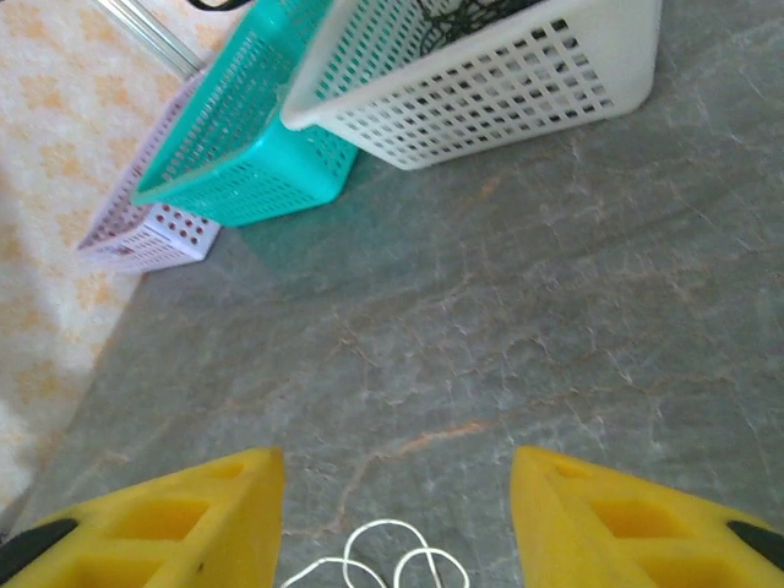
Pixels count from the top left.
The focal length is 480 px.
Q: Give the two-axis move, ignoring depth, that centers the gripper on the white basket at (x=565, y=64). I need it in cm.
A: 8.8 cm right, 7.0 cm up
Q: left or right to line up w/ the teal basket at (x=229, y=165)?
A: Left
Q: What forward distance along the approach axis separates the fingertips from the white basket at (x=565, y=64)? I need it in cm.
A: Approx. 20.7 cm
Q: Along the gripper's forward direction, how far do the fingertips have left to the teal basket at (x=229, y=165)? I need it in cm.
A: Approx. 31.1 cm
